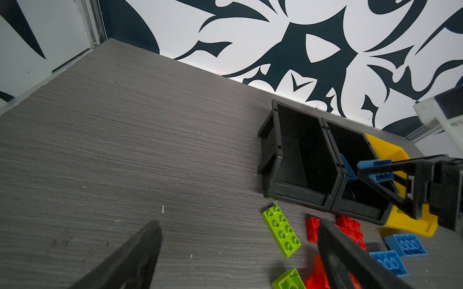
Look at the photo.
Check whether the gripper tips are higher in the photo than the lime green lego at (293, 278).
Yes.
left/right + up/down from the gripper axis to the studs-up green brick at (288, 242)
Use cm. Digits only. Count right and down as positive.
+7.8, +15.0
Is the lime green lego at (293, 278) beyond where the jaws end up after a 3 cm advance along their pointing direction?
Yes.
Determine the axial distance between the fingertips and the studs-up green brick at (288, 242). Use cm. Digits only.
8.8
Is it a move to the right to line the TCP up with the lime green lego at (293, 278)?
Yes.
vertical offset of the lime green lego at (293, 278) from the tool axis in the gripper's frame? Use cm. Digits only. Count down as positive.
+15.5
